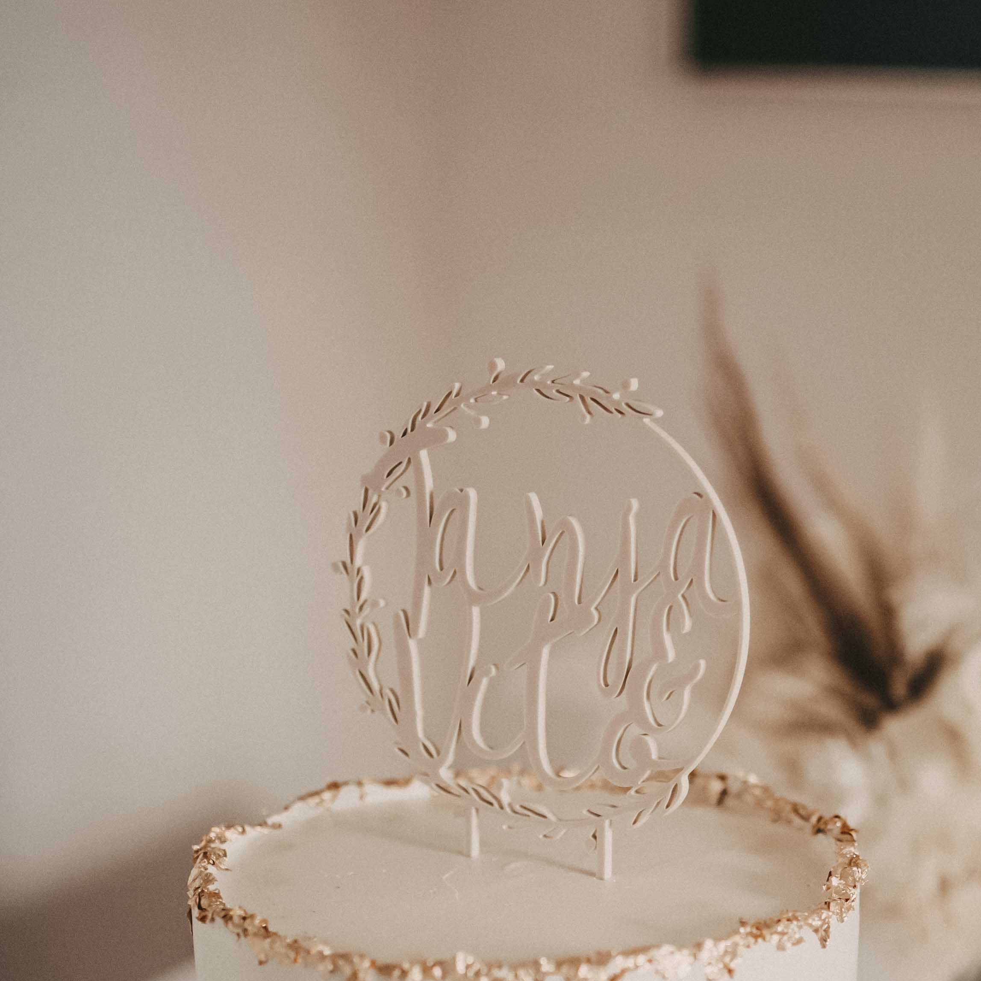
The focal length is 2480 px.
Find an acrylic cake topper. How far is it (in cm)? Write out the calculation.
Pixel: (543, 620)
Edge pixels: (445, 393), (637, 821)
Size in the image = sqrt((637 - 445)^2 + (821 - 393)^2) = 469 px
Actual size ≈ 14.2 cm
Depth = focal length * actual size / size in the image = 2480 * 14.2 / 469 = 75.1 cm
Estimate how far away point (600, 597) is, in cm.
73.9
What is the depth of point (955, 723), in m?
1.02
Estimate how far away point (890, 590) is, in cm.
104.5
